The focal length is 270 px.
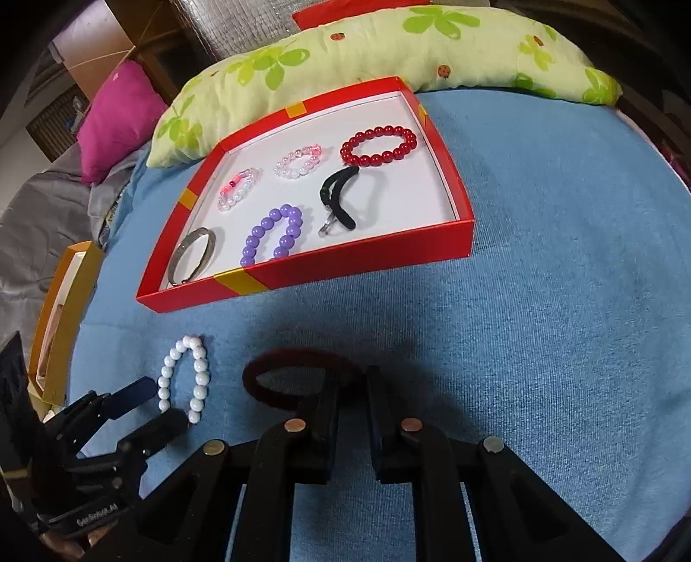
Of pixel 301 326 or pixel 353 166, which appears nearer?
pixel 301 326

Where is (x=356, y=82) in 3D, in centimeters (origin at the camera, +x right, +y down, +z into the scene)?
(0.8, -28.1, 24.8)

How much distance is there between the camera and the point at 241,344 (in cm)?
15.7

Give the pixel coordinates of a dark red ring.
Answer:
[298,381]

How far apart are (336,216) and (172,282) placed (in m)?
0.168

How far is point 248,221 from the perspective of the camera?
0.680 ft

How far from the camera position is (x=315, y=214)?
0.597 feet

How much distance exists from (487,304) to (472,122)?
20.3cm

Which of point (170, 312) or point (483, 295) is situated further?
point (170, 312)

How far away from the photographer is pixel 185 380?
0.162 m

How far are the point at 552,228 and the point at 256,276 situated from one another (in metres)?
0.187

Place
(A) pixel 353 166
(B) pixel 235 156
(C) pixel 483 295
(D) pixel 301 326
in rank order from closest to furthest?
(C) pixel 483 295
(D) pixel 301 326
(A) pixel 353 166
(B) pixel 235 156

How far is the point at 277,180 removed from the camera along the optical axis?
0.223 meters

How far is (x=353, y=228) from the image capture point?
162 mm

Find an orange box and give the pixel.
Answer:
(64, 320)

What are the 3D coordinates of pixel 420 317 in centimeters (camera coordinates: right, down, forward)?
(3.5, 0.6, 13.0)

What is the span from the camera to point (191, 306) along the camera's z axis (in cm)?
18.8

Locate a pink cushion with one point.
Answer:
[116, 116]

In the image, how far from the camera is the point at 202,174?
27.1cm

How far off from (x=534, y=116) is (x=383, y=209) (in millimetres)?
232
